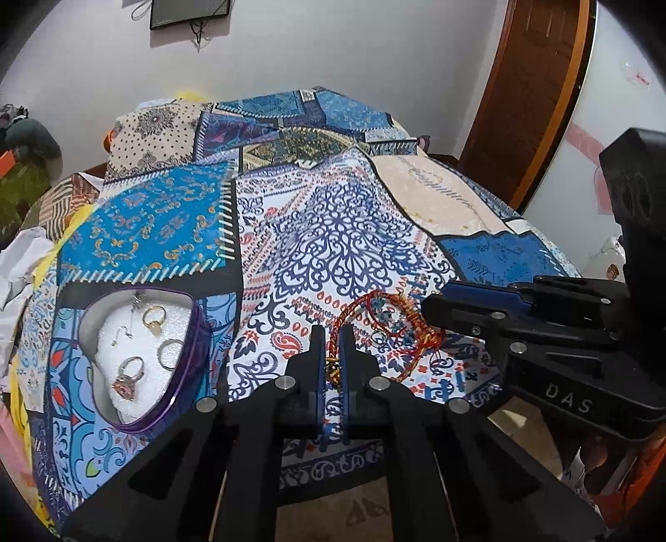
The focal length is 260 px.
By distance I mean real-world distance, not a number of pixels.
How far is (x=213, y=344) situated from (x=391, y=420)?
13.6 centimetres

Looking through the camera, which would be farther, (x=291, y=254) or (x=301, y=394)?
(x=291, y=254)

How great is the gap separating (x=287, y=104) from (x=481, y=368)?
0.81 meters

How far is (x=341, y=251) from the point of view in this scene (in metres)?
0.17

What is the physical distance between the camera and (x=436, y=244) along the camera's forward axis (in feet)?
0.64

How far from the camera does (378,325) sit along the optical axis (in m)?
0.14

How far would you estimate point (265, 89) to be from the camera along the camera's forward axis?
43.90 inches

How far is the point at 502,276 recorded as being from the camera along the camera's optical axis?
182mm

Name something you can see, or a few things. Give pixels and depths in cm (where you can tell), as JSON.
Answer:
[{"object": "purple heart-shaped box", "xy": [190, 367], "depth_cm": 12.2}, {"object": "wooden door", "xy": [529, 91]}]

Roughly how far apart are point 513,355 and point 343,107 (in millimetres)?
756

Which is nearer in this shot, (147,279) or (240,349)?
(240,349)

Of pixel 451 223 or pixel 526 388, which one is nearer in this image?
pixel 526 388

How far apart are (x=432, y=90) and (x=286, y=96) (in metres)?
1.37

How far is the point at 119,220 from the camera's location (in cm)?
20.6

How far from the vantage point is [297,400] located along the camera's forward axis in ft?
0.25

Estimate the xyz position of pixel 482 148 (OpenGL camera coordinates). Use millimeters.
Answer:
(1196, 971, -1647)

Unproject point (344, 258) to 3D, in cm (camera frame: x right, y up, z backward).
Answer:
(0.7, 0.7, -16.9)

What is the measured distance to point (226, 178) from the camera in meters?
0.29
